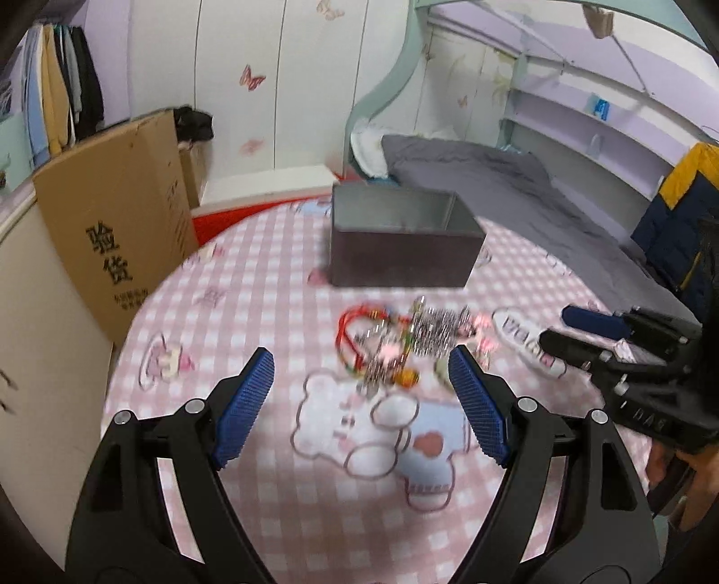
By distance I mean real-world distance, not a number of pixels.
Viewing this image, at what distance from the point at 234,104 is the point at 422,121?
1016 millimetres

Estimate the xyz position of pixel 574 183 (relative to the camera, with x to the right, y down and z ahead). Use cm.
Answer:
(127.5, -56.3, 122.9)

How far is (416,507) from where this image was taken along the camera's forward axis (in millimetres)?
122

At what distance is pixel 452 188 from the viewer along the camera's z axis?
0.99 m

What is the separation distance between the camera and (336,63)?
3.409ft

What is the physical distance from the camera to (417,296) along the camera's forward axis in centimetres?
26.2

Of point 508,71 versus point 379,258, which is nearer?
point 379,258

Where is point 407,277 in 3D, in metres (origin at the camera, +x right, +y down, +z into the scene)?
(0.043, 0.000, 0.258)

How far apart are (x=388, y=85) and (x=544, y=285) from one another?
1.33 m

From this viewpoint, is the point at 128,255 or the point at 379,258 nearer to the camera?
the point at 379,258

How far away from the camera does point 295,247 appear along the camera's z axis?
299 mm

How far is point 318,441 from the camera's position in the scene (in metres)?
0.15

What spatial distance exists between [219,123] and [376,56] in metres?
0.83

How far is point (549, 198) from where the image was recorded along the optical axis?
1.07 metres

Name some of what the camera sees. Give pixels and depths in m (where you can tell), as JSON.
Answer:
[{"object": "table", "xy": [269, 494], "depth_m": 0.120}, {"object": "carton", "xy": [112, 215]}, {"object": "box", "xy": [399, 237], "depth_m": 0.227}]

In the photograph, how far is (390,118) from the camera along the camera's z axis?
4.354 ft

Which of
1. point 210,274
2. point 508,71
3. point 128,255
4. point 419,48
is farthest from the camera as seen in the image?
point 508,71

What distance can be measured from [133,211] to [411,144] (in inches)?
44.98
